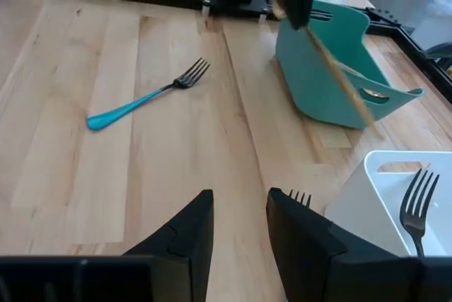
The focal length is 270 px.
Query: What left-right and up-down translation of the end effector aligns it with the black fork at [413, 209], leaving depth alone in cm?
Result: 18.6 to the right, 9.2 down
Query: Lateral offset direction of the blue-handled fork at [100, 121] relative to the TCP: left or right?
Result: left
Query: tcp to the blue-handled fork at [100, 121] along the approach axis, how far
I need it in cm. Just the number.
Result: 18.8
